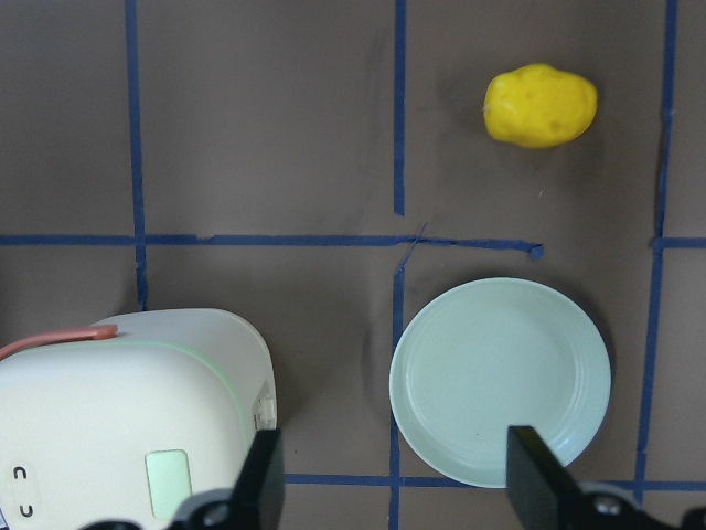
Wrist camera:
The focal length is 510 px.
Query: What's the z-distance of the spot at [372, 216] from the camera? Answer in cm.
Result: 48
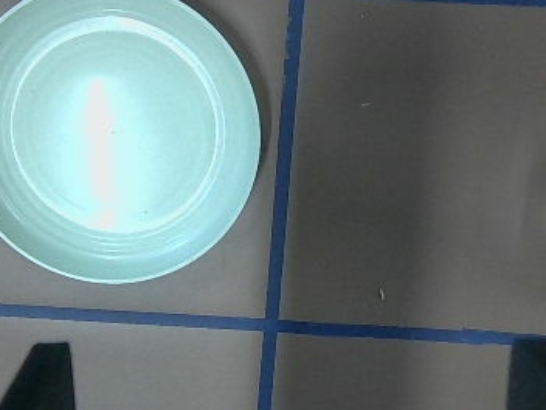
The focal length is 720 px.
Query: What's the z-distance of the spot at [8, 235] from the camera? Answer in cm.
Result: 48
